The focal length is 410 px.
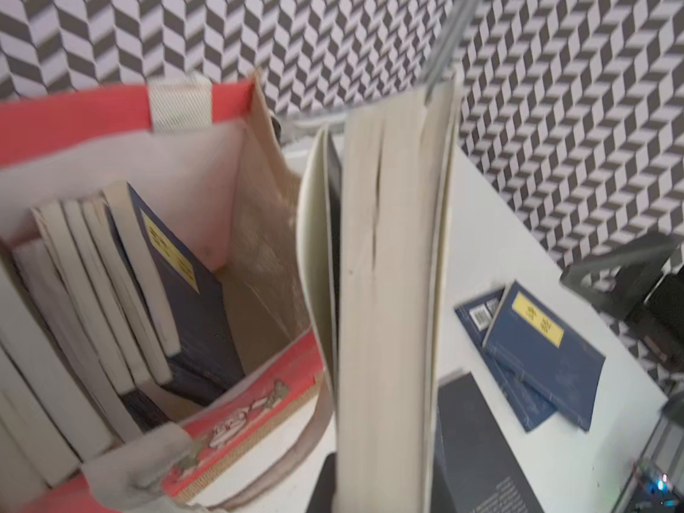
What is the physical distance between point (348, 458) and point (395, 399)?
0.01 metres

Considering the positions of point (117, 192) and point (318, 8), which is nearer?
point (117, 192)

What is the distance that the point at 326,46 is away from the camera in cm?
66.8

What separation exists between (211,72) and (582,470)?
28.14 inches

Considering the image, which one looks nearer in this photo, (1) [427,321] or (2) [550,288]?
(1) [427,321]

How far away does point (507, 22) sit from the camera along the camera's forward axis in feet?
2.46

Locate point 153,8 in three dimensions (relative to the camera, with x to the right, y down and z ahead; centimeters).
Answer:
(-21.2, -26.0, 46.6)

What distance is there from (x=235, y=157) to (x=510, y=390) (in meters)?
0.46

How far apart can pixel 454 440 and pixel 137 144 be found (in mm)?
451

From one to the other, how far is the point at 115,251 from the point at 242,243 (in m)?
0.16

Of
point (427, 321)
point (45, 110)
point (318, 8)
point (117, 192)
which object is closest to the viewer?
point (427, 321)

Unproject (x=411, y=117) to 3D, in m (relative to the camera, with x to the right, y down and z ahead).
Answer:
(0.012, -0.022, 0.071)

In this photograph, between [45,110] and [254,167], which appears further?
[254,167]

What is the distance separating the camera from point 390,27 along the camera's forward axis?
2.402 feet

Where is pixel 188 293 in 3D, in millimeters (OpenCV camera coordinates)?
(-115, 27, 306)

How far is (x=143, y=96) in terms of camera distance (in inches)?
10.07

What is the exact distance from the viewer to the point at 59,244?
0.25 metres

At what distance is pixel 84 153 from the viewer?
0.853 ft

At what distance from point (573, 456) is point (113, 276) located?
1.956ft

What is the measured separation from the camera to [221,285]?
43.9 centimetres

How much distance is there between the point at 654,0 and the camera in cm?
59.1

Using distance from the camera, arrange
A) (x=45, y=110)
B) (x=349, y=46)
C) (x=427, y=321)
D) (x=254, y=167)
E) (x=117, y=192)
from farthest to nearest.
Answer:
(x=349, y=46), (x=254, y=167), (x=117, y=192), (x=45, y=110), (x=427, y=321)

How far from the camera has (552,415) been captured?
1.836 ft
